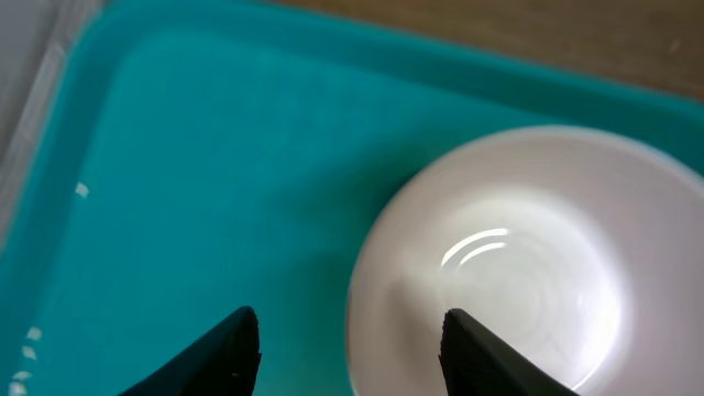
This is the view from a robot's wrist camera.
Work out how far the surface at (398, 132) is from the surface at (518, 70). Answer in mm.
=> 55 millimetres
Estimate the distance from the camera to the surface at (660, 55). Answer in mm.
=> 151 millimetres
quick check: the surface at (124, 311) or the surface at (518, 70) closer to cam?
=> the surface at (518, 70)
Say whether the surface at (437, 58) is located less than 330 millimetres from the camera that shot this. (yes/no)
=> yes
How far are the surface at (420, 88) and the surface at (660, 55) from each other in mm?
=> 102 millimetres
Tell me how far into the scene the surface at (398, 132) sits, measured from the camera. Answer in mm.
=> 160 millimetres
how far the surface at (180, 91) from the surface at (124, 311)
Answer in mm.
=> 109 millimetres
